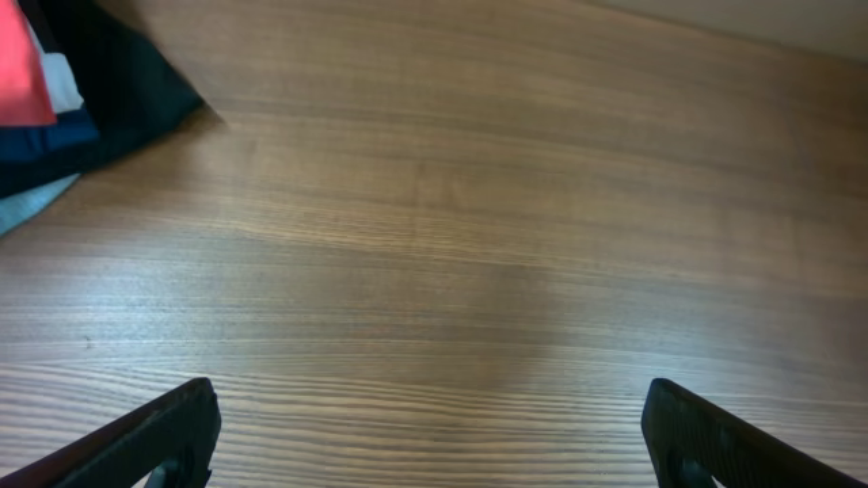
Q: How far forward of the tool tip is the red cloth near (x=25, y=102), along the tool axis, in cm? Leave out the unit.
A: 23
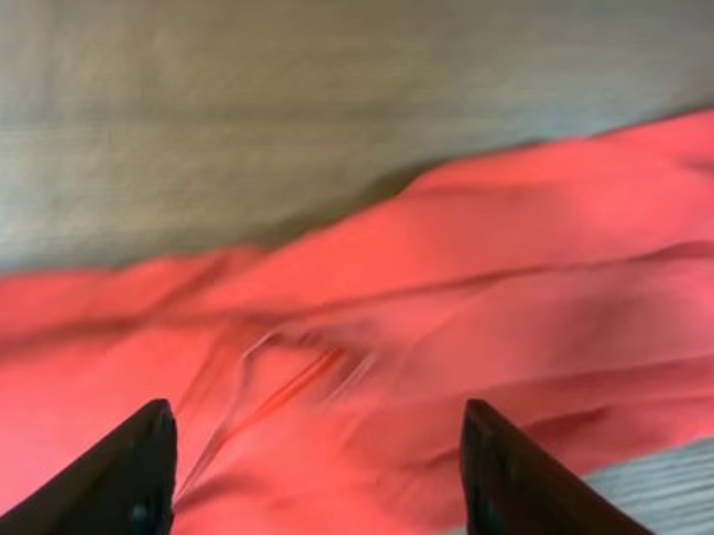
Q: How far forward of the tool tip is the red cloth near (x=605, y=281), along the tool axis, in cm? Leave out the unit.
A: 15
